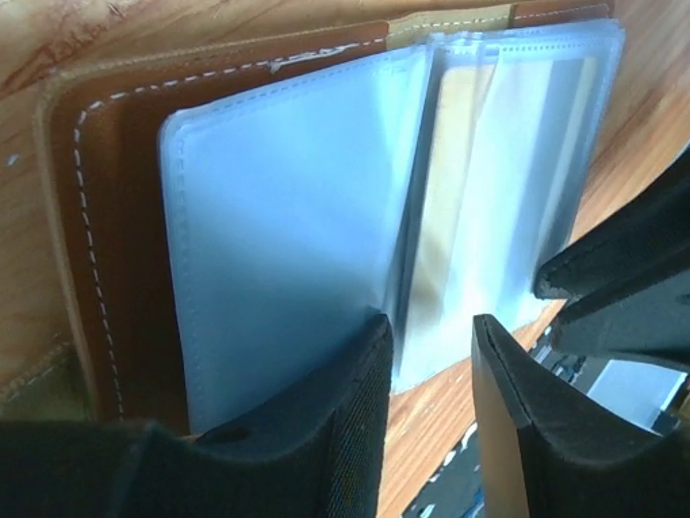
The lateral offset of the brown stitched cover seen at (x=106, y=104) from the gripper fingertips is 42 millimeters to the left.
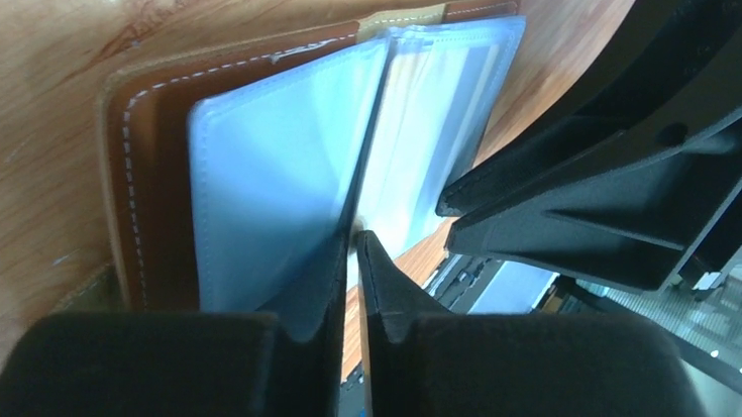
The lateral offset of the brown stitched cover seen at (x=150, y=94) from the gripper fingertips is 35 millimeters to the left.
